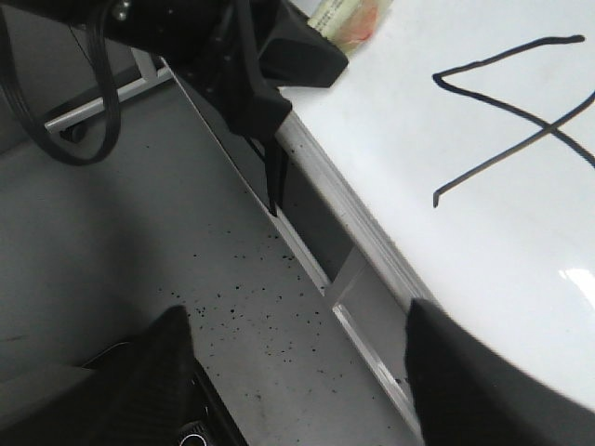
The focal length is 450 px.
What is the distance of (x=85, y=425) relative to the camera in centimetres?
6.6

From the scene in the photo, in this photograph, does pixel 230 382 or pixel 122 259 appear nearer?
pixel 230 382

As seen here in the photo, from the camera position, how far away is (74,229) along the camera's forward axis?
1.169 m

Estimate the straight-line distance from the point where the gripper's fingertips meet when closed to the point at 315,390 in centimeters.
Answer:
103.3

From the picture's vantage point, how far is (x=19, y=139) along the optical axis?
1.224 metres

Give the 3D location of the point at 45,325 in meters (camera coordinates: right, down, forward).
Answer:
(-0.605, 0.265, 1.085)

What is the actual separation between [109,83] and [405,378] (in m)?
0.441

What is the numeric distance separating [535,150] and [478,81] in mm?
45

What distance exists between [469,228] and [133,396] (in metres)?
0.205

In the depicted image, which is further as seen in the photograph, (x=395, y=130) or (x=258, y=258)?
(x=258, y=258)

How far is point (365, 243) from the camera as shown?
0.271m

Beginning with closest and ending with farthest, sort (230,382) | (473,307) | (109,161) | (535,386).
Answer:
(535,386) → (473,307) → (230,382) → (109,161)

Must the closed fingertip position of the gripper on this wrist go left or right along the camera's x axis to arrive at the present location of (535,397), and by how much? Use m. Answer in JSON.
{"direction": "right", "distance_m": 0.036}

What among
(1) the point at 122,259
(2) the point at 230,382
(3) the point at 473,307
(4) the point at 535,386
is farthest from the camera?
(1) the point at 122,259

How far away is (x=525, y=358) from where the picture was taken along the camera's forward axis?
9.20 inches

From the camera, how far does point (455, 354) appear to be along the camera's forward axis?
87 millimetres

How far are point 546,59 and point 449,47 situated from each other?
0.047 metres

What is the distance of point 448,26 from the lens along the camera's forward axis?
23.9 cm

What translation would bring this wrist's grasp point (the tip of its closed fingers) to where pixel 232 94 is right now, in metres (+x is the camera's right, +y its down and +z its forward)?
(-0.026, -0.076, 0.053)

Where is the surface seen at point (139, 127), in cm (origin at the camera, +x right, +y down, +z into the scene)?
(-45.1, -24.0, 127.9)

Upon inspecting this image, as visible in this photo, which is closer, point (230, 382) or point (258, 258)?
point (230, 382)

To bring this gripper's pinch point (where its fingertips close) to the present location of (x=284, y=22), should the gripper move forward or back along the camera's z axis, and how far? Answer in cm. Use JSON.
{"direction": "forward", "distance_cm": 9.6}

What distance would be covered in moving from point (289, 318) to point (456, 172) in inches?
36.77

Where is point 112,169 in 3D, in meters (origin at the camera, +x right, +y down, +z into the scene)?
(-0.508, -0.118, 1.230)

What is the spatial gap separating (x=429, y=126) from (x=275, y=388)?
3.108 feet

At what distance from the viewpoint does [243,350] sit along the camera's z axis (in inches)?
43.02

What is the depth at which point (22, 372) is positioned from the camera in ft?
3.434
